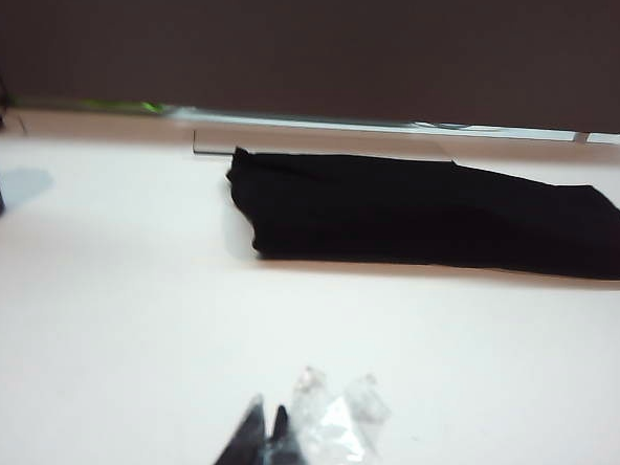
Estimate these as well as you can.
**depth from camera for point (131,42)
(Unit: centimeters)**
66.4 centimeters.

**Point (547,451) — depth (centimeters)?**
27.5 centimeters.

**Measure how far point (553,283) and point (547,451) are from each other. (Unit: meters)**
0.195 meters.

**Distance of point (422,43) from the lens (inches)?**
28.0 inches.

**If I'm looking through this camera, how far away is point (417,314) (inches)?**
14.6 inches.

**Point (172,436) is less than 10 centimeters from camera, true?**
No.

